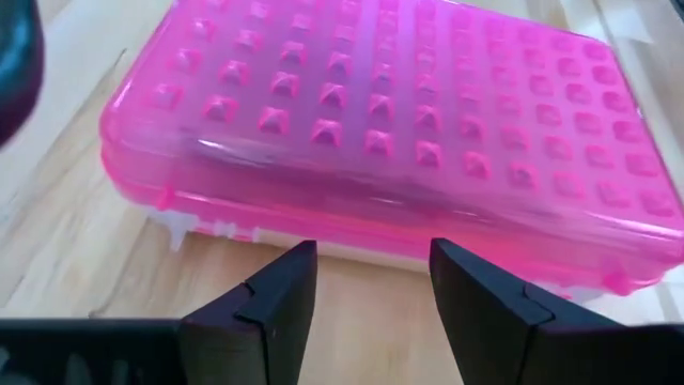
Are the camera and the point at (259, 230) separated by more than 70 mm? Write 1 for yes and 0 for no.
1
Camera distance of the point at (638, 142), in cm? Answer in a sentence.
The z-distance from the camera to the point at (638, 142) is 13.7 cm.
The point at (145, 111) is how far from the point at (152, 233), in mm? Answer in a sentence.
The 3D distance between the point at (152, 233) and the point at (145, 111) comes to 63 mm.
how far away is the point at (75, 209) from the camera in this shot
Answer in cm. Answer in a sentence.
The estimated depth of the point at (75, 209) from the camera is 14.6 cm.
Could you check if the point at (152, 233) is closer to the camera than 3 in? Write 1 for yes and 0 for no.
0
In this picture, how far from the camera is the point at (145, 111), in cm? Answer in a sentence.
The point at (145, 111) is at a depth of 10.2 cm.
